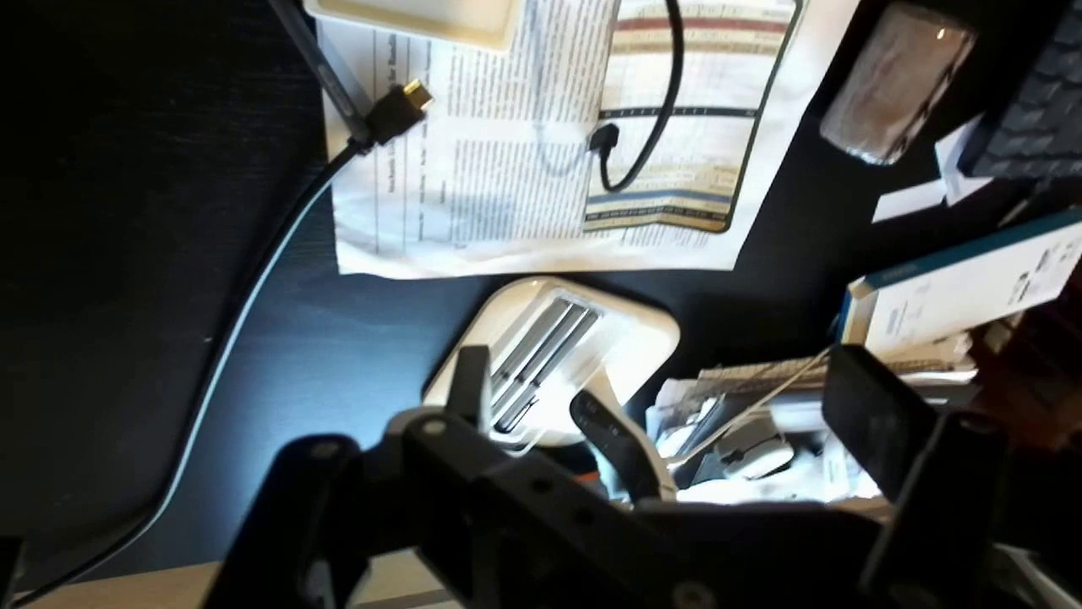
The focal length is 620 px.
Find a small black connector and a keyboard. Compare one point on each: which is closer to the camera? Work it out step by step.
Small black connector: at (396, 112), depth ≈ 30.9 cm
Keyboard: at (1024, 145), depth ≈ 42.7 cm
Depths: 30.9 < 42.7
Closer: small black connector
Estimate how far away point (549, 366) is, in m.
0.466
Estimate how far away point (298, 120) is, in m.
0.313
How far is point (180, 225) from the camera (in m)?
0.336
